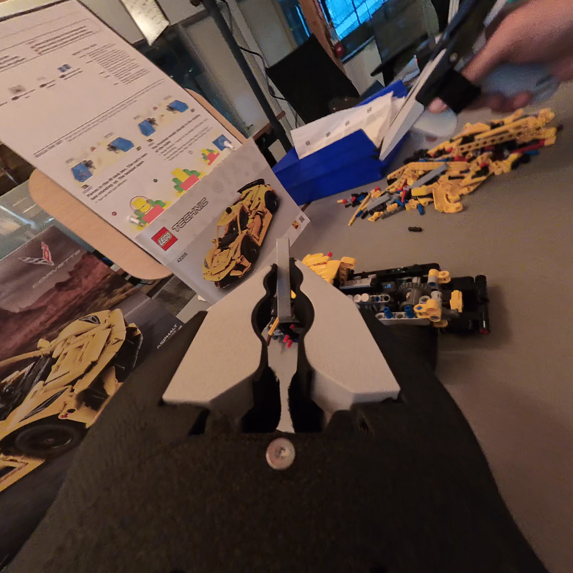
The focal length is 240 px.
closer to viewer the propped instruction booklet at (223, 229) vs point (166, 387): Point (166, 387).
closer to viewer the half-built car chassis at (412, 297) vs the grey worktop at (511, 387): The grey worktop.
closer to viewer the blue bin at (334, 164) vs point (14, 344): Point (14, 344).
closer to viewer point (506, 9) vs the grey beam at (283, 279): The grey beam at (283, 279).
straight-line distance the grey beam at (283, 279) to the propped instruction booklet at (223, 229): 290 millimeters.
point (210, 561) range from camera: 37 millimeters.
